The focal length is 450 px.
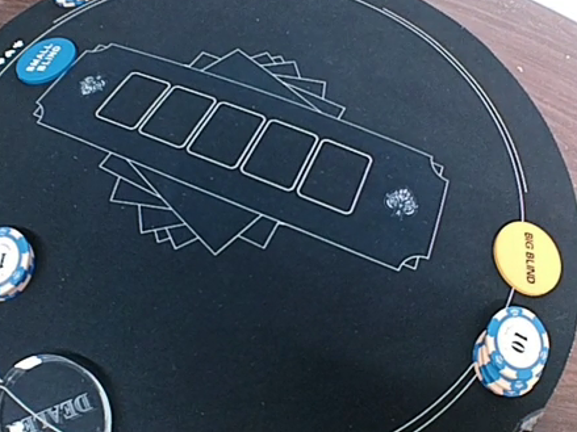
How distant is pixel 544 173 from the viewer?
0.922 feet

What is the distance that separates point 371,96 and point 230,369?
0.660 feet

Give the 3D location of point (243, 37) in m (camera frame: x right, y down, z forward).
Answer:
(-0.034, -0.134, 0.318)

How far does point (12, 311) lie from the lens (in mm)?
201

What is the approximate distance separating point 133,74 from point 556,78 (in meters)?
0.360

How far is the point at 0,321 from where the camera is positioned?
0.647 ft

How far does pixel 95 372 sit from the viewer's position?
19.2cm

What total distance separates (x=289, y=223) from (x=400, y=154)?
88 mm

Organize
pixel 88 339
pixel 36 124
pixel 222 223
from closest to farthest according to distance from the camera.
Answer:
pixel 88 339 < pixel 222 223 < pixel 36 124

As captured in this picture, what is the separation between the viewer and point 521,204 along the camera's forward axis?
0.870 ft

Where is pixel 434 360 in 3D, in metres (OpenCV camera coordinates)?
(0.074, 0.073, 0.210)

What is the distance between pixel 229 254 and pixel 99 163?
0.099 meters

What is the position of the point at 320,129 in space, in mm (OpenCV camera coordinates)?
(20, -55, 278)

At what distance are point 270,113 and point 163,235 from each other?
0.346 ft

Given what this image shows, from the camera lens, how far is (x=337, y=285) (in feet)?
0.744

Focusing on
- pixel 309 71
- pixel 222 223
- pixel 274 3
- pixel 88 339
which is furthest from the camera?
pixel 274 3

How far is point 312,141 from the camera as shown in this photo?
0.272 m

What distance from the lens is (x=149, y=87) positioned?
28.4 cm

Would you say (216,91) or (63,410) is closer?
(63,410)

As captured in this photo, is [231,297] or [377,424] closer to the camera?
[377,424]

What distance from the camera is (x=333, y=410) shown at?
0.195m

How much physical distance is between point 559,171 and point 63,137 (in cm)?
34.2

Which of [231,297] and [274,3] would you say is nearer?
[231,297]
